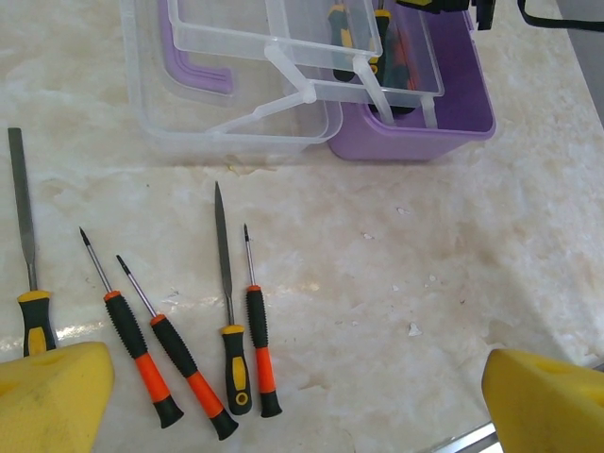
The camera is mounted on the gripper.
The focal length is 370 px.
Scanning sideways across the image, starting from which edge, right or left, would the purple handle turn up sooner? -> left
Suppose I mirror this picture across its horizontal axis. Would the purple handle then appear on the right or left? -> left
